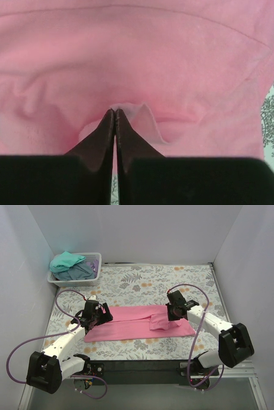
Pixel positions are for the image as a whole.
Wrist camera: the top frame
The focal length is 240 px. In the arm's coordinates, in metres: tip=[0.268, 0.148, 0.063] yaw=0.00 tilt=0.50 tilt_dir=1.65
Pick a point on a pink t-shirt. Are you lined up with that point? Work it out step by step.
Pink t-shirt: at (105, 39)
Going straight down, the gripper lands at: (118, 87)
Gap right in the picture: about -0.009 m
Gap up in the picture: about 0.040 m
Picture right, in the arm's axes = (cos(yaw), sin(yaw)) = (cos(0.00), sin(0.00)) = (1.000, 0.000)
Picture up, in the arm's axes = (-sin(yaw), cos(yaw)) = (0.000, 1.000)
Move = gap right * picture right + gap up * picture up = -0.009 * (1.000, 0.000) + 0.040 * (0.000, 1.000) = (-0.009, 0.040) m
Goal = tip + move = (0.268, 0.148) + (-0.009, 0.040) = (0.259, 0.188) m
Length of the move = sqrt((-0.009)^2 + 0.040^2) = 0.041 m
Lined up (within 0.02 m)? 0.041 >= 0.02, so no
